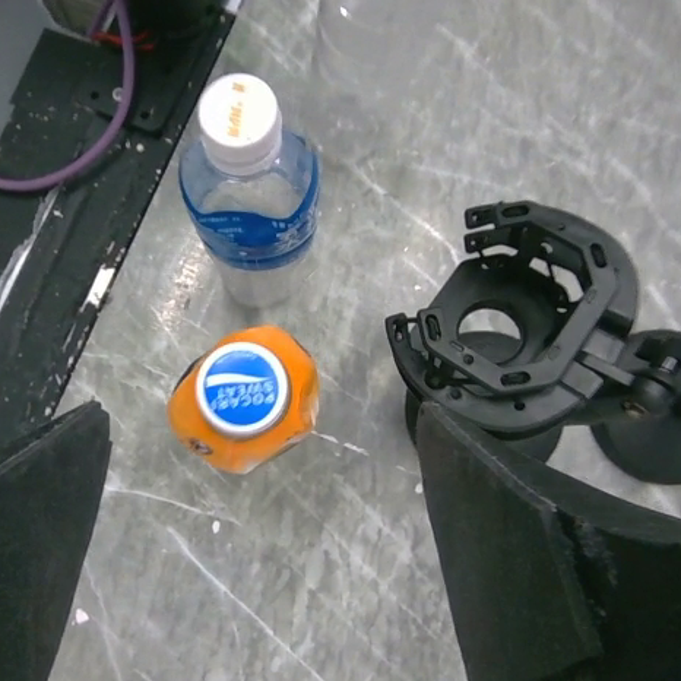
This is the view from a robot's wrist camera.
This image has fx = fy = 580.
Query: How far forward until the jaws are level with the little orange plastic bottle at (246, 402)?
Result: about 0.023 meters
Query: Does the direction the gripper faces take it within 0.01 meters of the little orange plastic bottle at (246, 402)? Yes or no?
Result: no
